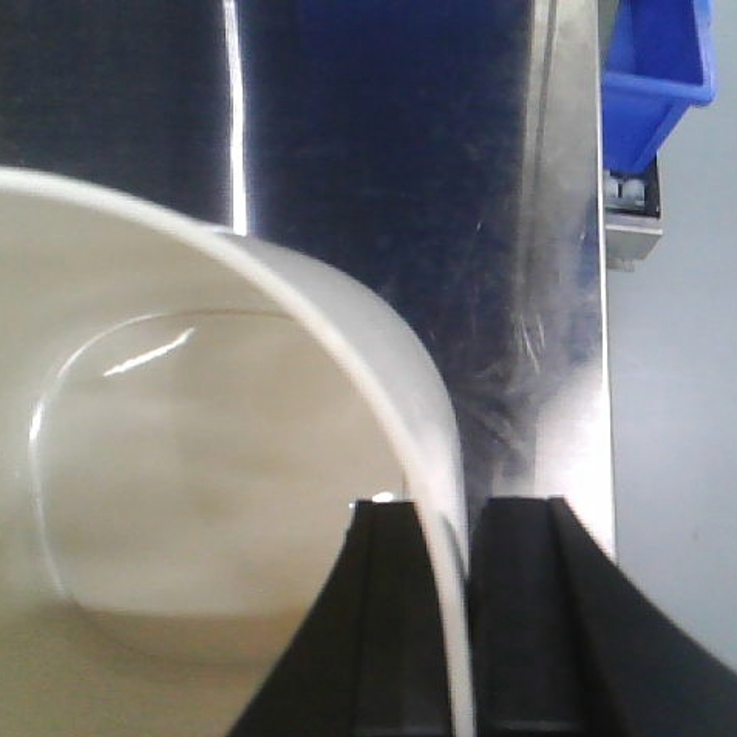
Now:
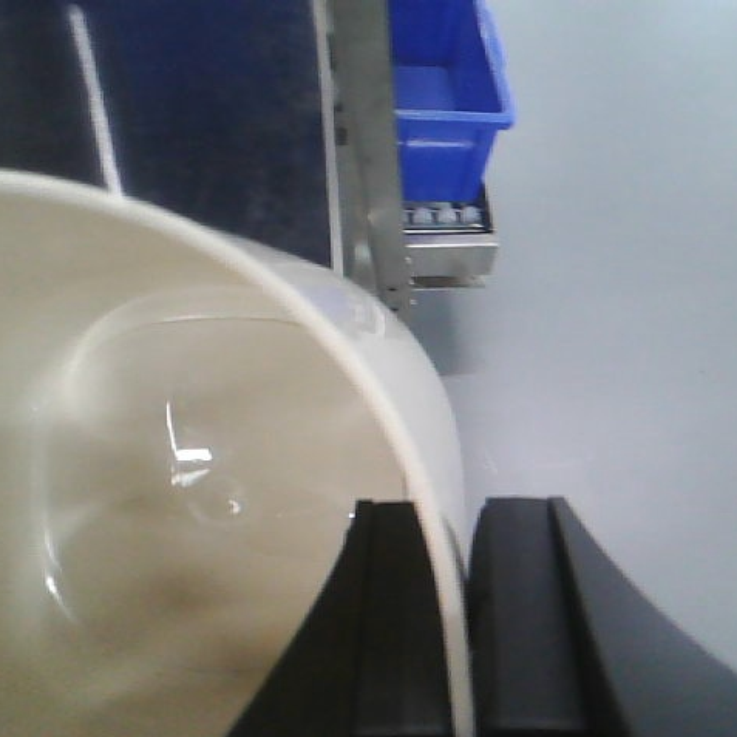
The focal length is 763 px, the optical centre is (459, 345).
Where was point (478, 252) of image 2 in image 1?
[638, 238]
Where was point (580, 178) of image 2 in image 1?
out of view
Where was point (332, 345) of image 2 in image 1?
moved
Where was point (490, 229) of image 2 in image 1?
[654, 212]
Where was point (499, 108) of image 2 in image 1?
[700, 80]
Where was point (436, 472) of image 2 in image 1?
moved
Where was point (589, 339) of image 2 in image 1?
[736, 345]
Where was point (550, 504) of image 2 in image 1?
on the gripper
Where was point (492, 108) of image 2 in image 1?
[691, 79]
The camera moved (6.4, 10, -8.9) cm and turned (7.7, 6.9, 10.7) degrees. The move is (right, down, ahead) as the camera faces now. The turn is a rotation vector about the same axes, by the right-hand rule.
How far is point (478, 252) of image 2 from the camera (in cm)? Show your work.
Same point in image 1: (638, 238)
Lens distortion: small
Corrected for the turn = (638, 238) rotated by (-7.7, -6.9, -10.7) degrees = (529, 320)
Parallax in y = 320 − 252 = 68 px
Pixels from centre = 320 − 345 = -25 px
Depth = (focal length × move down − pixels from centre × move ahead) / parallax = (763 × 10 − (-25) × (-8.9)) / 68 = (7630 − 222.5) / 68 = 7407.5 / 68 = 108.9 cm
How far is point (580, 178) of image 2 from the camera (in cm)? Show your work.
Same point in image 1: out of view, so can't triangulate
Depth ≈ 138.4 cm
